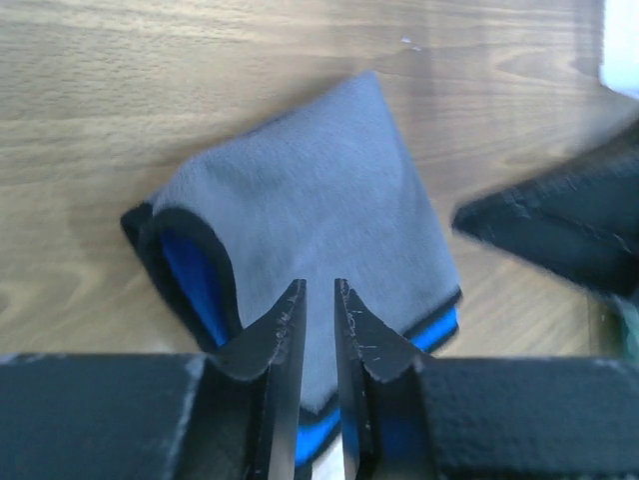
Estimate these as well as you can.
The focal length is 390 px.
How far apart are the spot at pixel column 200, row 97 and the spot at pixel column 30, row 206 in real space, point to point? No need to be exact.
approximately 3 inches

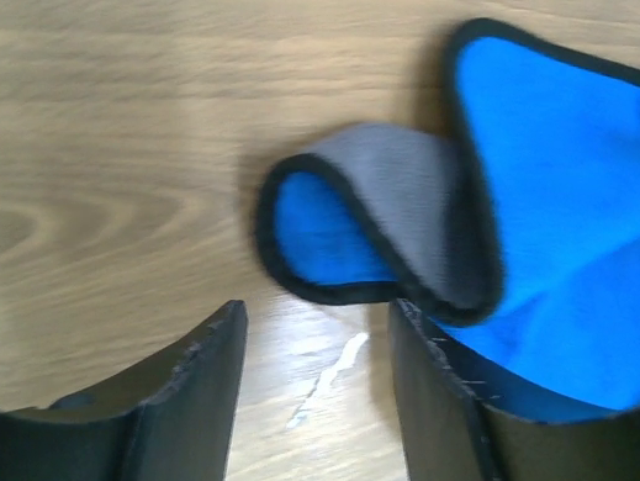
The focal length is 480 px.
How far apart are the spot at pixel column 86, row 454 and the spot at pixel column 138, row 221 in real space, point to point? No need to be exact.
approximately 5 inches

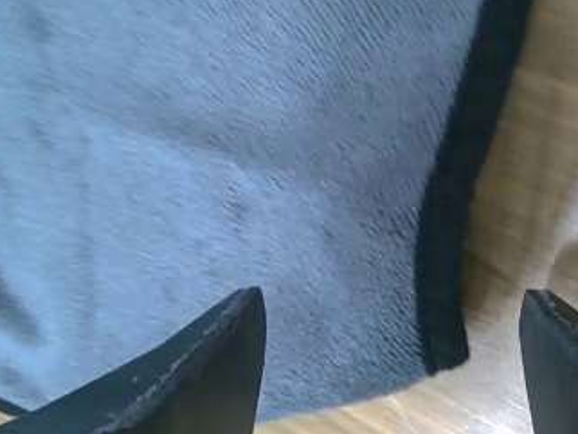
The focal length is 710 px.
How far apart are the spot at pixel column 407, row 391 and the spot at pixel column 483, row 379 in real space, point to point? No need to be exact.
approximately 1 inch

